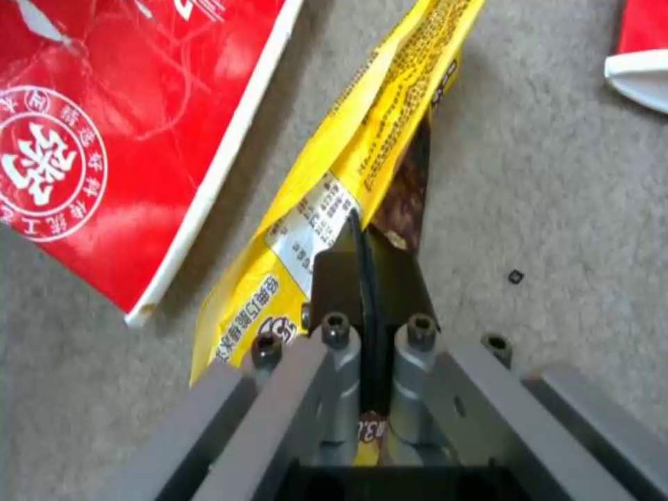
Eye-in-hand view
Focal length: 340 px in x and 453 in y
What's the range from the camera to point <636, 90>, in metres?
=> Close to 0.134 metres.
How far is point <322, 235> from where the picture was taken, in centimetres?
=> I'd say 13.4 centimetres.
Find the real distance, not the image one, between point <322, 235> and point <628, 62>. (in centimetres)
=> Just about 12.9 centimetres.
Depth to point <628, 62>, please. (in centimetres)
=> 13.0 centimetres from the camera.
